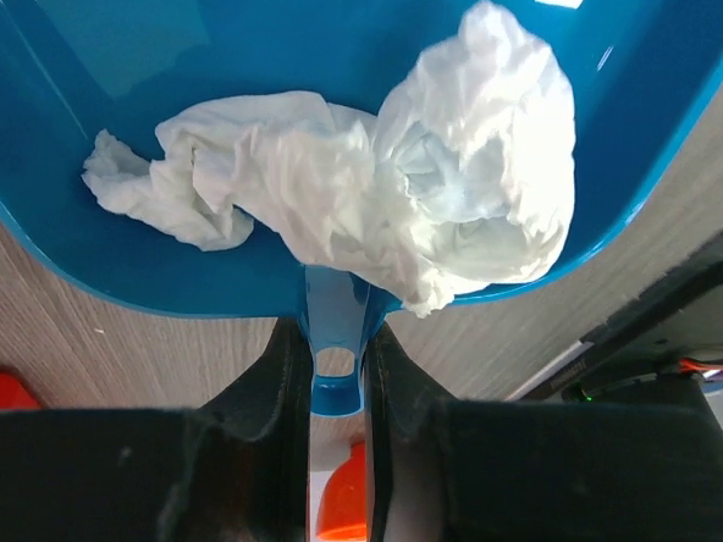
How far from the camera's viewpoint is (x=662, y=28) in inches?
3.27

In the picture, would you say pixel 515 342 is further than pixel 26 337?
Yes

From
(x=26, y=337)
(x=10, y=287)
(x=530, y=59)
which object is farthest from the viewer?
(x=26, y=337)

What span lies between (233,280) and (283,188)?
0.035 metres

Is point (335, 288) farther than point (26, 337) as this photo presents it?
No

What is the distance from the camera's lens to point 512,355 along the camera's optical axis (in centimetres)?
24.6

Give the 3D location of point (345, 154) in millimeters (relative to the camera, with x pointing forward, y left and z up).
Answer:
(84, 3, 20)

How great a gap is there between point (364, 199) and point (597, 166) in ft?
0.165

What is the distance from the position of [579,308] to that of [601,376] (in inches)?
2.55

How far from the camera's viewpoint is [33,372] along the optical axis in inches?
8.27

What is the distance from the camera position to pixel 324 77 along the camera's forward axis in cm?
9.9

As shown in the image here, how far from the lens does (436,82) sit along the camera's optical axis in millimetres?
72

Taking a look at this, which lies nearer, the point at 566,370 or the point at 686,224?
the point at 686,224

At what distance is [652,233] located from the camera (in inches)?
6.53

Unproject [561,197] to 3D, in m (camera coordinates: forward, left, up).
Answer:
(0.079, -0.033, 0.012)

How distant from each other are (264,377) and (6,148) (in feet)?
0.200

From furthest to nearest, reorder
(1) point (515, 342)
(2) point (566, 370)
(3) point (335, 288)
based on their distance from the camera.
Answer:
1. (2) point (566, 370)
2. (1) point (515, 342)
3. (3) point (335, 288)

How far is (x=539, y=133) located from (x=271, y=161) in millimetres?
45

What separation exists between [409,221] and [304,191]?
0.020m

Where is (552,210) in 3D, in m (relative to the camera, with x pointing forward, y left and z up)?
(0.080, -0.032, 0.010)

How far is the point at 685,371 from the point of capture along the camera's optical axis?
0.245 meters

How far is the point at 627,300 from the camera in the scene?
207 mm

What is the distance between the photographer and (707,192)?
149 mm
